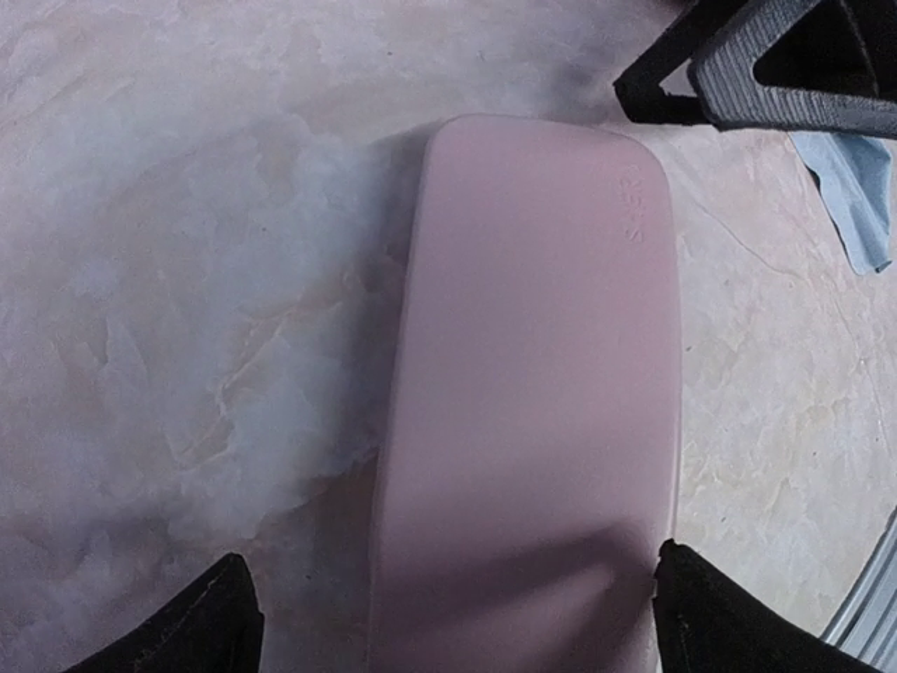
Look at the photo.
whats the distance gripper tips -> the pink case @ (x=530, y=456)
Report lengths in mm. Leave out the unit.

32

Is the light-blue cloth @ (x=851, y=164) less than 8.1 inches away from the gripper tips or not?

No

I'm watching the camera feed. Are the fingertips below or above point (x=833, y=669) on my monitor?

Above

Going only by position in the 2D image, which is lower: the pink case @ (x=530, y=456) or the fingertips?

The fingertips

